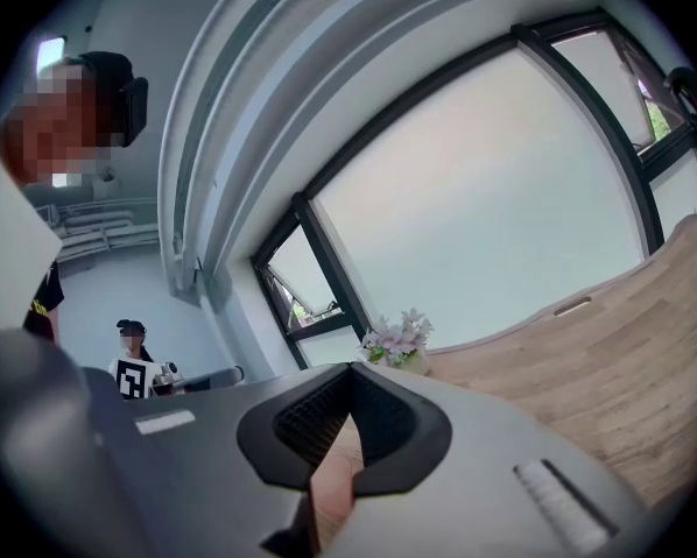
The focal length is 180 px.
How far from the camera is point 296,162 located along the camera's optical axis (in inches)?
32.62

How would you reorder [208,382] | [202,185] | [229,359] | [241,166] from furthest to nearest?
[229,359] → [241,166] → [202,185] → [208,382]

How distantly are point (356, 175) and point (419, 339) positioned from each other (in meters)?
0.926

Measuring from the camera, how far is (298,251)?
139.4 centimetres

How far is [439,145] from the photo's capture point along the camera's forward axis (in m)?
0.645

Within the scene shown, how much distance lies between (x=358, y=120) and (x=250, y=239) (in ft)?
3.844

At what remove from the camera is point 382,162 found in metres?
0.825

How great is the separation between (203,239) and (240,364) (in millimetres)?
1408

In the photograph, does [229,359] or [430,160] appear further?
[229,359]

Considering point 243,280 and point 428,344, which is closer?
point 428,344

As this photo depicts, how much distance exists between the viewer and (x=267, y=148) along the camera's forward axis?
0.827 metres

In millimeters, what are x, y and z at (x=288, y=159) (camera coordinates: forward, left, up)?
(777, 312, 615)

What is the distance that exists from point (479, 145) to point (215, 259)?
2.362m

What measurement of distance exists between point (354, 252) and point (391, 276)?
0.270 m

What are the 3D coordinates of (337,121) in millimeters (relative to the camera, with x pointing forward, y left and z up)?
(675, 58, 755)

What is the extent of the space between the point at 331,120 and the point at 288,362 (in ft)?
6.028

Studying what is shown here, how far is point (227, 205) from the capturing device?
1.144m

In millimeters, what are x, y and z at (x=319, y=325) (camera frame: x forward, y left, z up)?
(1309, 218, -355)

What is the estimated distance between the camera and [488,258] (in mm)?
659

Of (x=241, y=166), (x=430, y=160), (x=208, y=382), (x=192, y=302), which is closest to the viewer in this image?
(x=208, y=382)

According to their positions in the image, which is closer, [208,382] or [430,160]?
[208,382]

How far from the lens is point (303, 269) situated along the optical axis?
149.1 centimetres

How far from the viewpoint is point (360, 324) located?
1036mm
